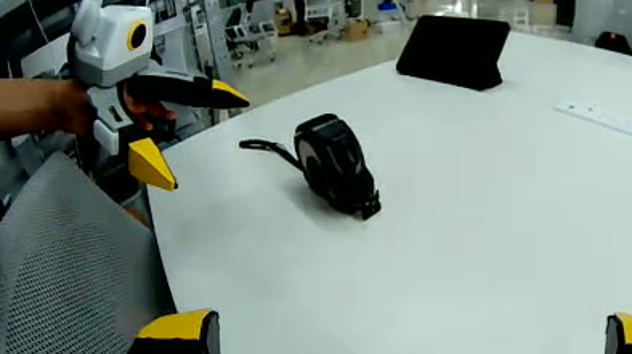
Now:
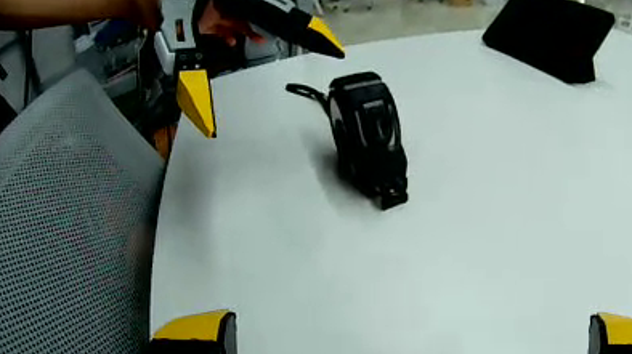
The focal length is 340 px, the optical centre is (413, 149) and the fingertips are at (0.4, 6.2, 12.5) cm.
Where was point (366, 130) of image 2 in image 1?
[339, 159]
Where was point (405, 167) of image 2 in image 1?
[372, 183]
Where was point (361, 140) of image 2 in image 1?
[337, 168]
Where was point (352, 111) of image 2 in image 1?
[323, 146]
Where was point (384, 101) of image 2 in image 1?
[346, 134]
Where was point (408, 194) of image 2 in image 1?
[380, 204]
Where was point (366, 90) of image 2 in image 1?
[331, 128]
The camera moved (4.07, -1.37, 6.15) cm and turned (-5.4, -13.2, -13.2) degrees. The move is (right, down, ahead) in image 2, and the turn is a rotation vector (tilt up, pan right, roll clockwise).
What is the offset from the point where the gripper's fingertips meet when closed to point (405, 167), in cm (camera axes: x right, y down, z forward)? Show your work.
Match in image 1: (372, 183)
Lens distortion: small
Without the rotation = (372, 183) rotated by (5.4, 13.2, 13.2) degrees = (447, 150)
Disparity in x = 447 − 405 = 42 px
Pixels from centre = 447 − 413 = 34 px
Depth = (focal length × move right − pixels from centre × move ahead) / disparity = (340 × 4.07 − 34 × 6.15) / 42 = (1383.8 − 209.1) / 42 = 1174.7 / 42 = 28.0 cm
Right of the camera = (x − centre x) × depth / focal length = (405 − 413) × 28.0 / 340 = -0.7 cm
Down from the camera = (y − centre y) × depth / focal length = (167 − 149) × 28.0 / 340 = 1.5 cm
From the fingertips = (right, down, depth) − fingertips = (-0.7, 1.5, 28.0) − (0.4, 6.2, 12.5) = (-1.1, -4.7, 15.5) cm
Between the fingers? no
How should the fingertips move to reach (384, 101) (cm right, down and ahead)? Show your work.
Match in image 1: (346, 134)
Lens distortion: small
Without the rotation = (346, 134) rotated by (5.4, 13.2, 13.2) degrees = (433, 96)
Disparity in x = 433 − 384 = 49 px
Pixels from centre = 433 − 413 = 20 px
Depth = (focal length × move right − pixels from centre × move ahead) / disparity = (340 × 4.07 − 20 × 6.15) / 49 = (1383.8 − 123) / 49 = 1260.8 / 49 = 25.7 cm
Right of the camera = (x − centre x) × depth / focal length = (384 − 413) × 25.7 / 340 = -2.2 cm
Down from the camera = (y − centre y) × depth / focal length = (101 − 149) × 25.7 / 340 = -3.6 cm
From the fingertips = (right, down, depth) − fingertips = (-2.2, -3.6, 25.7) − (0.4, 6.2, 12.5) = (-2.6, -9.8, 13.2) cm
Between the fingers? no
